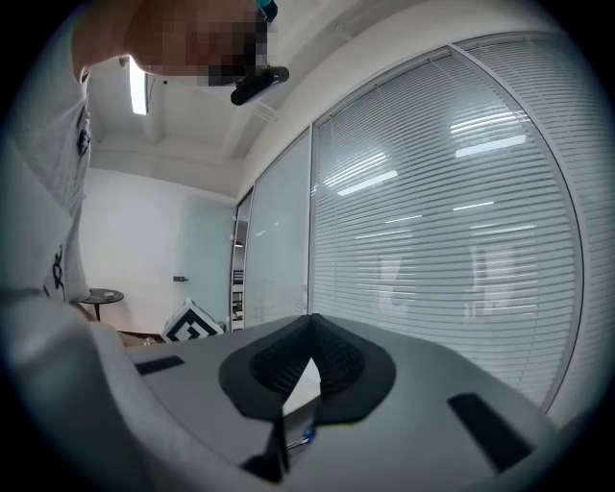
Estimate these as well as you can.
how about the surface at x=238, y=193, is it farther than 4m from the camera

Nope

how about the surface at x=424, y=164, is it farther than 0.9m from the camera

Nope

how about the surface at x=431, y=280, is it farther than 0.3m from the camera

Yep

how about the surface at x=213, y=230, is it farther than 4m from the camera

Nope

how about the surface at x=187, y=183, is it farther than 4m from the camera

Nope

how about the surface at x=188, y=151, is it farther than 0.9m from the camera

Yep

